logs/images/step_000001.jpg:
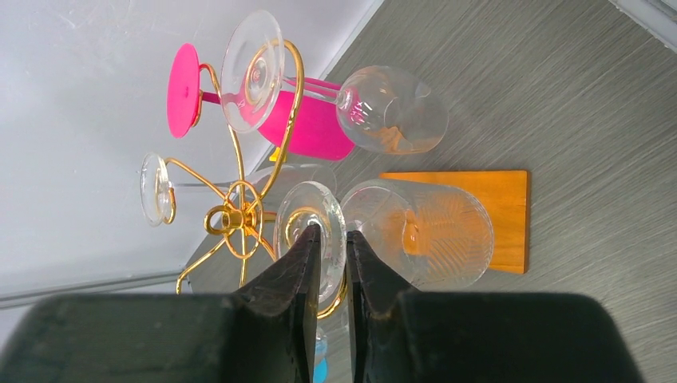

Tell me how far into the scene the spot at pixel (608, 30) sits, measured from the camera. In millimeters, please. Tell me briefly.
Somewhere near 358 mm.
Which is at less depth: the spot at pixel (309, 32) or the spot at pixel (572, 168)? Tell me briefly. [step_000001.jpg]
The spot at pixel (572, 168) is the nearer one.
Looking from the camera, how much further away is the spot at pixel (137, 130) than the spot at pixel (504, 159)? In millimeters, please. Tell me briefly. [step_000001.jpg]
Estimated 172 mm.
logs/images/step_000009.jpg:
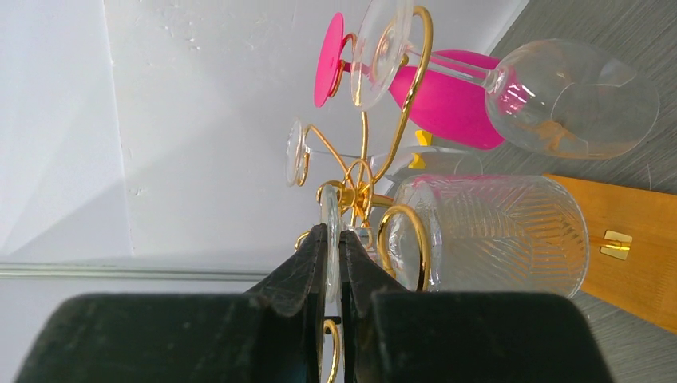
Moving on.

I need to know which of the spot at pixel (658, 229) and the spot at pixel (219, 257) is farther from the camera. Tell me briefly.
The spot at pixel (219, 257) is the more distant one.
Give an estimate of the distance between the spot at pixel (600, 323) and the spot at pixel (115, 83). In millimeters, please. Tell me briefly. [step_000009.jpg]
Estimated: 749 mm.
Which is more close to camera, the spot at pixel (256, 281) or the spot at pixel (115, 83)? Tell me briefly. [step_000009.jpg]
The spot at pixel (115, 83), it seems.
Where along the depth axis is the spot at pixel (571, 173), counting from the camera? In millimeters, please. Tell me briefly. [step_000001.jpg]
Maybe 380 mm.
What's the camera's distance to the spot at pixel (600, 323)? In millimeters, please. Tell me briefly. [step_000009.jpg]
Approximately 377 mm.
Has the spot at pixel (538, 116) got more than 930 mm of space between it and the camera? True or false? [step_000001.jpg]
False
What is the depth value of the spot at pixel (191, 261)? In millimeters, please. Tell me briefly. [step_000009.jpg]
1013 mm.
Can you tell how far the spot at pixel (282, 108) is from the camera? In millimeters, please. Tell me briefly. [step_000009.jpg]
Depth: 639 mm.
